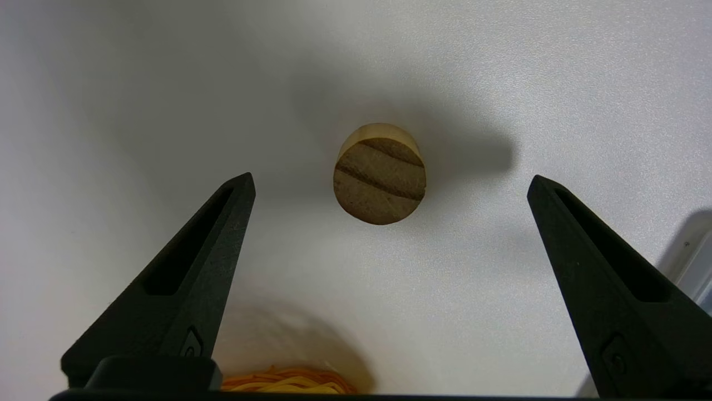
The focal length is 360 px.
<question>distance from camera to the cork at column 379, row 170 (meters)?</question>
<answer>0.121 meters</answer>
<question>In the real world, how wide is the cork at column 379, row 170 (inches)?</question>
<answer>1.2 inches</answer>
